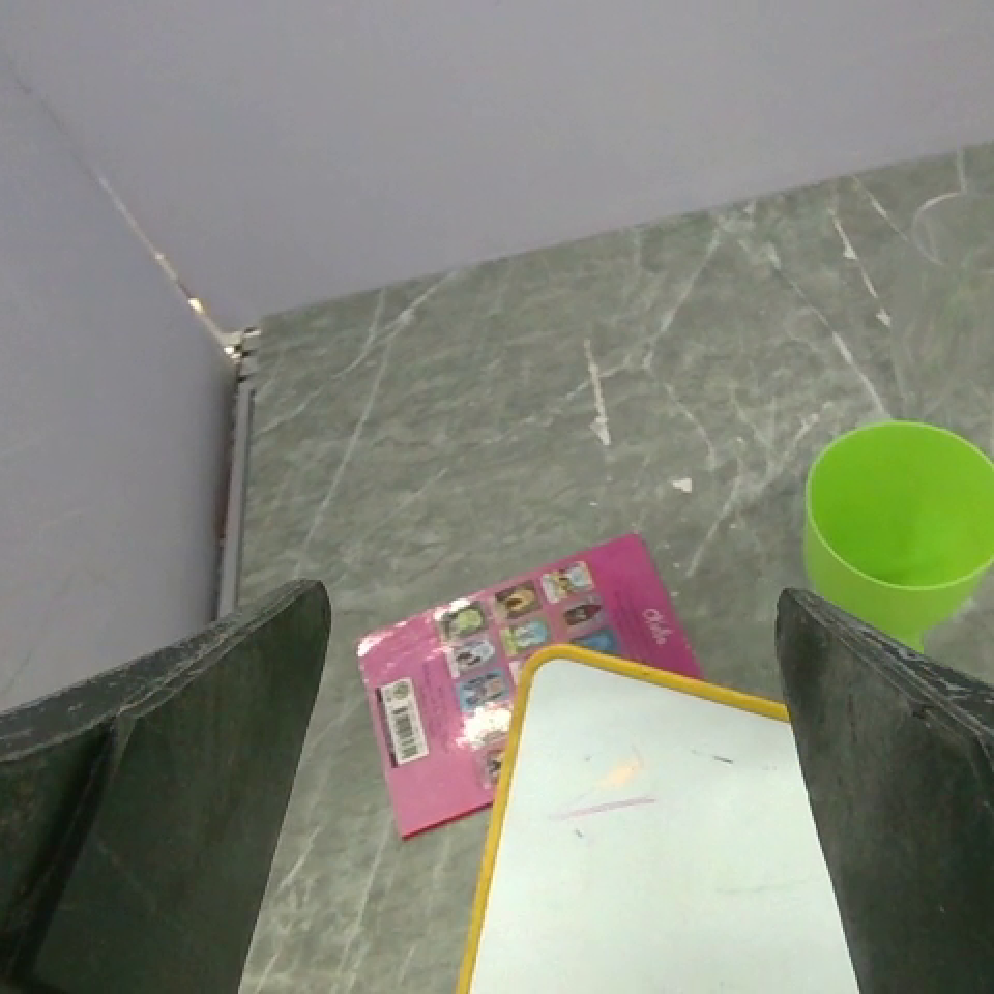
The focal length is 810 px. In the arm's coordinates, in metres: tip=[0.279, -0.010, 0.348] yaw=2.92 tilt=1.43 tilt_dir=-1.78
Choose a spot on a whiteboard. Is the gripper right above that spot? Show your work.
Whiteboard: pixel (653, 858)
Going straight down, the gripper lands at: (652, 838)
Error right in the image ≈ 0.000 m
Error up in the image ≈ -0.007 m
Image right, in the arm's axes = (cos(yaw), sin(yaw)) = (cos(2.92), sin(2.92)) = (-0.976, 0.220)
Image up, in the arm's axes = (-sin(yaw), cos(yaw)) = (-0.220, -0.976)
Move = error right · image right + error up · image up = 0.000 · (-0.976, 0.220) + (-0.007) · (-0.220, -0.976) = (0.002, 0.007) m
Target = tip + move = (0.279, -0.010) + (0.002, 0.007) = (0.281, -0.003) m
Length of the move = √(0.002² + 0.007²) = 0.007 m
Lined up (within 0.02 m)? 0.007 < 0.02, so yes
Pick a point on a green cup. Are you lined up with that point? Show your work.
Green cup: pixel (912, 516)
Going straight down, the gripper lands at: (652, 838)
Error right in the image ≈ 0.137 m
Error up in the image ≈ 0.145 m
Image right, in the arm's axes = (cos(yaw), sin(yaw)) = (cos(2.92), sin(2.92)) = (-0.976, 0.220)
Image up, in the arm's axes = (-sin(yaw), cos(yaw)) = (-0.220, -0.976)
Move = error right · image right + error up · image up = 0.137 · (-0.976, 0.220) + 0.145 · (-0.220, -0.976) = (-0.166, -0.111) m
Target = tip + move = (0.279, -0.010) + (-0.166, -0.111) = (0.113, -0.121) m
Length of the move = √((-0.166)² + (-0.111)²) = 0.200 m
Lined up (within 0.02 m)? 0.200 ≥ 0.02, so no
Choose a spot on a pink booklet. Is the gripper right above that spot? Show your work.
Pink booklet: pixel (442, 667)
Going straight down, the gripper lands at: (652, 838)
Error right in the image ≈ -0.133 m
Error up in the image ≈ 0.121 m
Image right, in the arm's axes = (cos(yaw), sin(yaw)) = (cos(2.92), sin(2.92)) = (-0.976, 0.220)
Image up, in the arm's axes = (-sin(yaw), cos(yaw)) = (-0.220, -0.976)
Move = error right · image right + error up · image up = -0.133 · (-0.976, 0.220) + 0.121 · (-0.220, -0.976) = (0.103, -0.147) m
Target = tip + move = (0.279, -0.010) + (0.103, -0.147) = (0.382, -0.157) m
Length of the move = √(0.103² + (-0.147)²) = 0.179 m
Lined up (within 0.02 m)? 0.179 ≥ 0.02, so no
